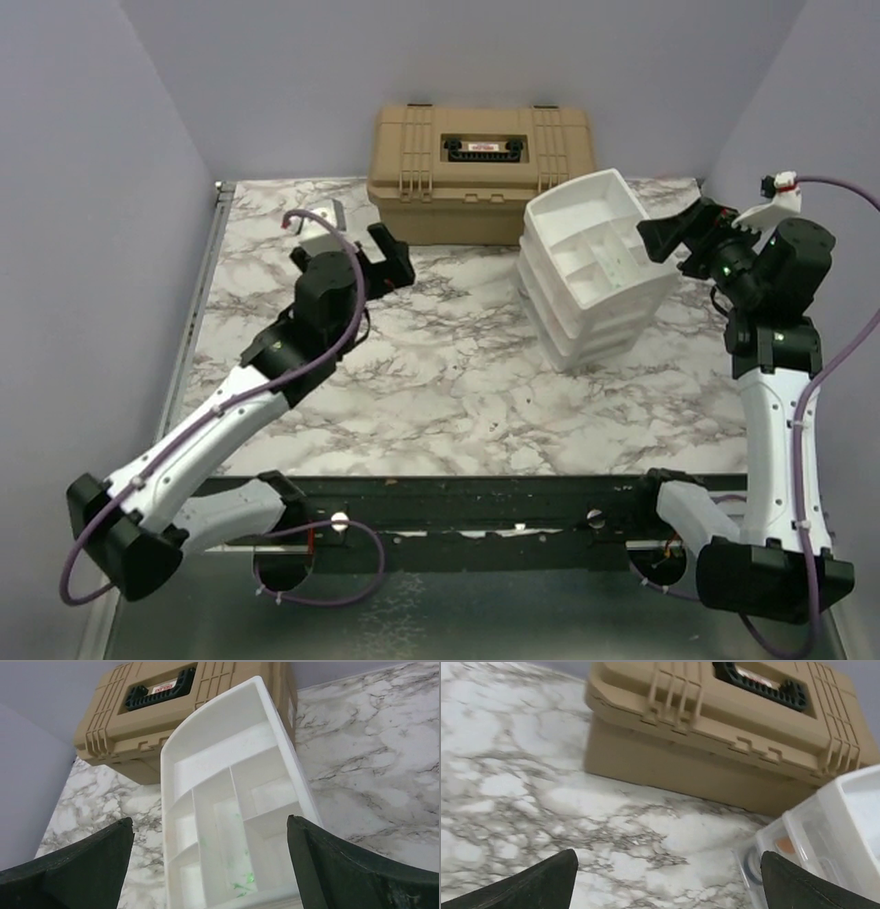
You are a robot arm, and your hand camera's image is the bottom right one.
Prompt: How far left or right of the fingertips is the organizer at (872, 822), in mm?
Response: 252 millimetres to the right

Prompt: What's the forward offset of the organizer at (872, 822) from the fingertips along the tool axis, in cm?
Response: 17 centimetres

